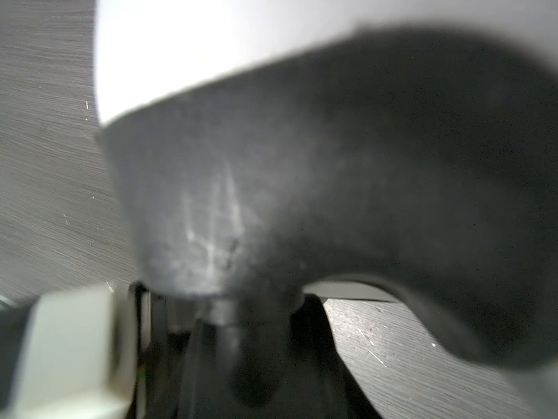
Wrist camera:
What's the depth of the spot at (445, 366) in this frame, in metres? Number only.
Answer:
0.22
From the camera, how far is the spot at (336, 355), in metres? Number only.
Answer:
0.06
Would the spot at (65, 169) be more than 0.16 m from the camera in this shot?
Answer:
Yes.
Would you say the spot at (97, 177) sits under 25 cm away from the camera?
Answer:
No.
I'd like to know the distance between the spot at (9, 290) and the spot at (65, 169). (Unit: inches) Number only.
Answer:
11
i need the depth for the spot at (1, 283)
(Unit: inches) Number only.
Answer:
16
